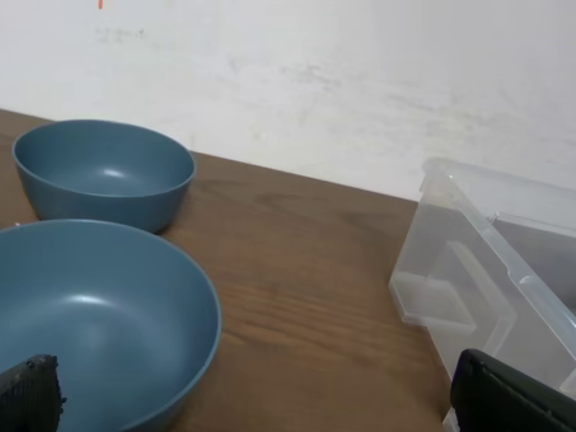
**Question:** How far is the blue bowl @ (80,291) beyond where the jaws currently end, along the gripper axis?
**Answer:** About 19.0 centimeters

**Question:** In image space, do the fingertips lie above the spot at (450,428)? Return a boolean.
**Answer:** True

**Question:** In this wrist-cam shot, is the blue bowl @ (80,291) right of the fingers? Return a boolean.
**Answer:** False

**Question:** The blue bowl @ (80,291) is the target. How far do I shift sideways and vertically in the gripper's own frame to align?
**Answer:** Left: 12.8 centimeters and down: 10.8 centimeters

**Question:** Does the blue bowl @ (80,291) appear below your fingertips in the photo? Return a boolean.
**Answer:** False

